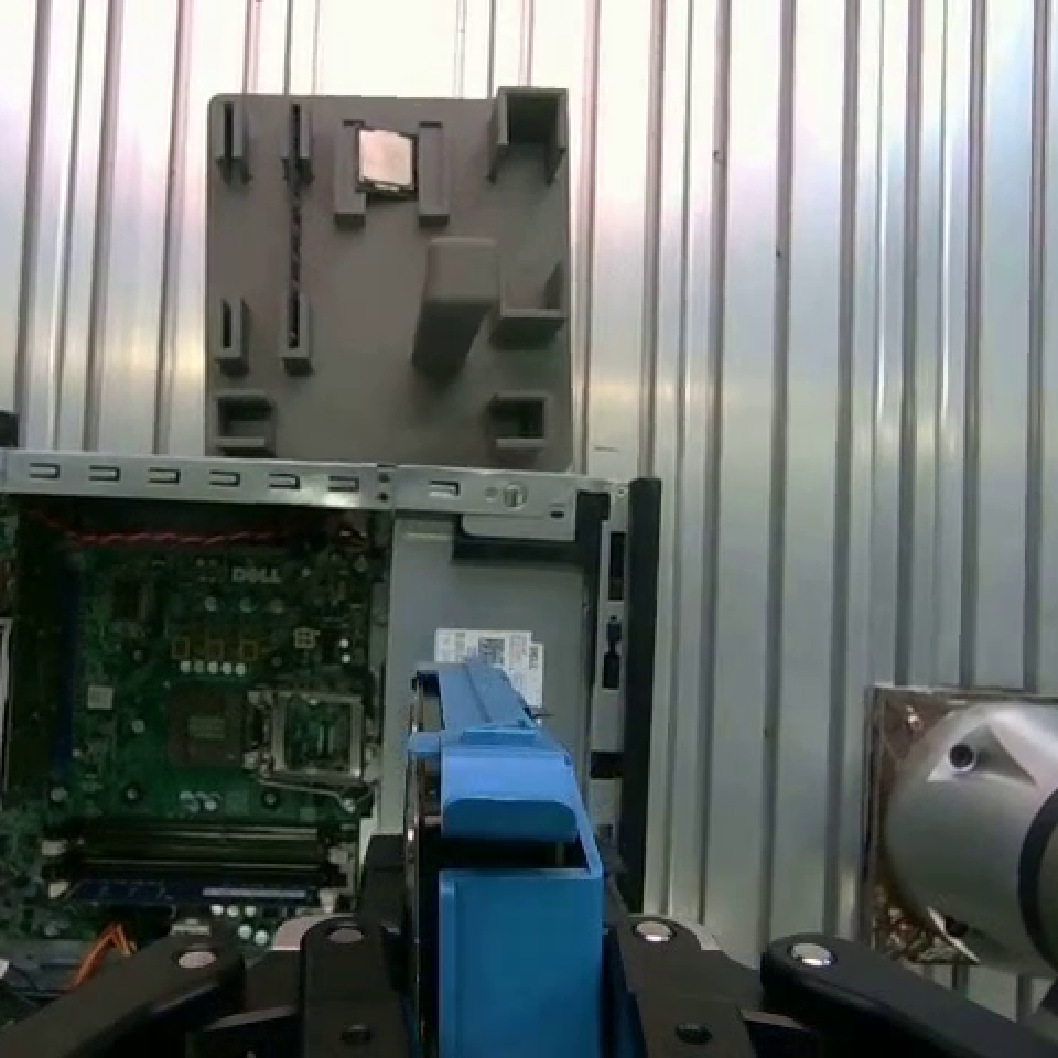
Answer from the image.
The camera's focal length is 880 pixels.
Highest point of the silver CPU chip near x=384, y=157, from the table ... 20 mm
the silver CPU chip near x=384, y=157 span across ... 31 mm
